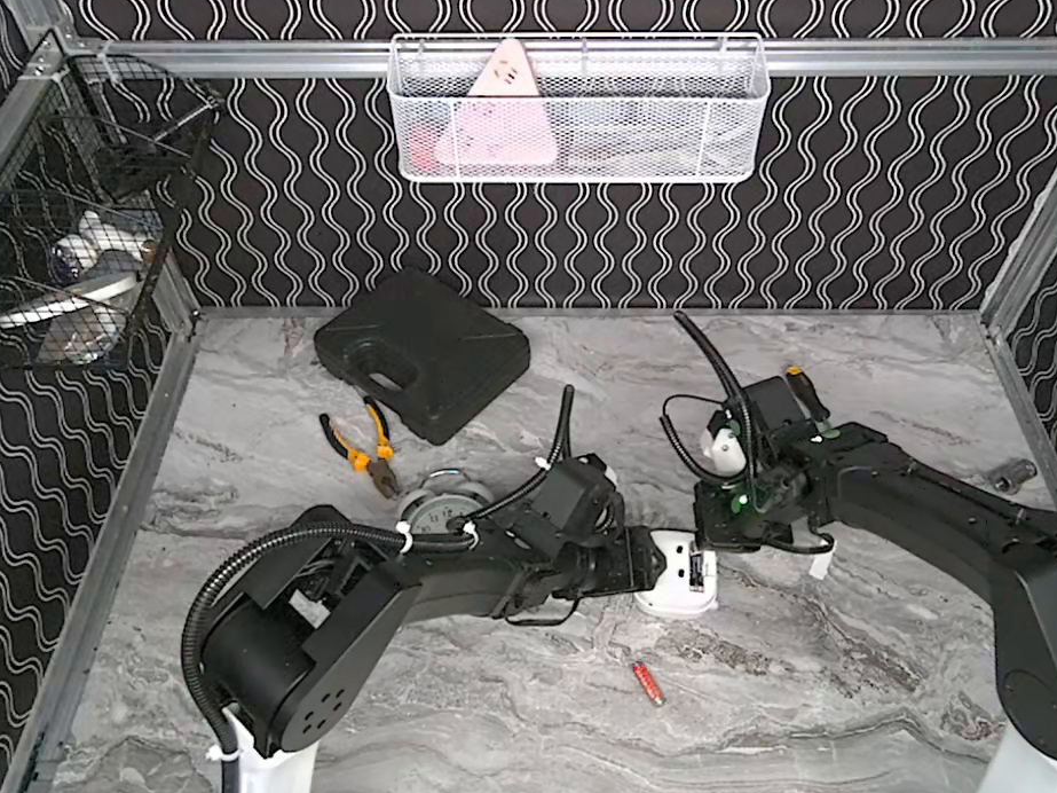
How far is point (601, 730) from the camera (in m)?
0.87
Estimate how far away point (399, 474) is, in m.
1.05
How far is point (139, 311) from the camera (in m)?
0.75
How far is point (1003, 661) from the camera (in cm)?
52.1
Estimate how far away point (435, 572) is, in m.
0.59
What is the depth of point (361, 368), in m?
1.12
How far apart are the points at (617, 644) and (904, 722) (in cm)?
29.9
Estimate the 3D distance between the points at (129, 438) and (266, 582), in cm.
72.2
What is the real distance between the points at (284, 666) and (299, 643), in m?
0.02
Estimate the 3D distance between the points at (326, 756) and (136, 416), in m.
0.56
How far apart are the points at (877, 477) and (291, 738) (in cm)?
44.3
